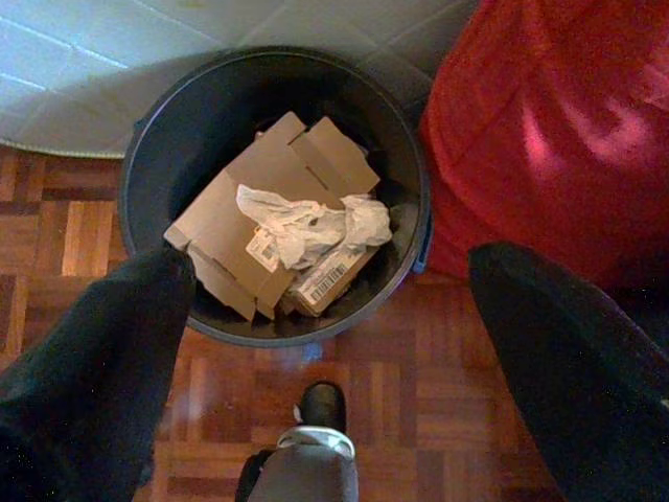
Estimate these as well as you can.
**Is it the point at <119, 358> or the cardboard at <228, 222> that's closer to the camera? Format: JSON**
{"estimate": "point at <119, 358>"}

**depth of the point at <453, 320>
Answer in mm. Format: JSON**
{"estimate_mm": 665}

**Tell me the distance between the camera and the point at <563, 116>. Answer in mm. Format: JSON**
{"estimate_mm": 249}

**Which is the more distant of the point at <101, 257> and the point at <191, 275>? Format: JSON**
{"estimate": "point at <101, 257>"}

